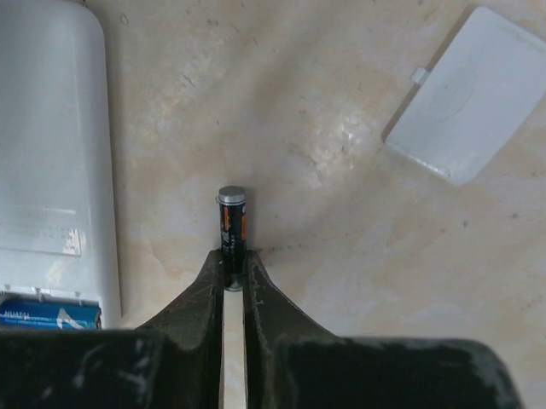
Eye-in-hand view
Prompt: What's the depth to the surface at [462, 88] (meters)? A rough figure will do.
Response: 0.12 m.

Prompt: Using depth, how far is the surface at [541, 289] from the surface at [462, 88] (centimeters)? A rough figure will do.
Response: 10 cm.

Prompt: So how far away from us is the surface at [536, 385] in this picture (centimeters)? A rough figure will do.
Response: 18 cm.

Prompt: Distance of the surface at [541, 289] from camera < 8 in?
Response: Yes.

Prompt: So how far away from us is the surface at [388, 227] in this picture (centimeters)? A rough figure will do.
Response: 15 cm.

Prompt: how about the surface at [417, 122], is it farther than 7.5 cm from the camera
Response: Yes.

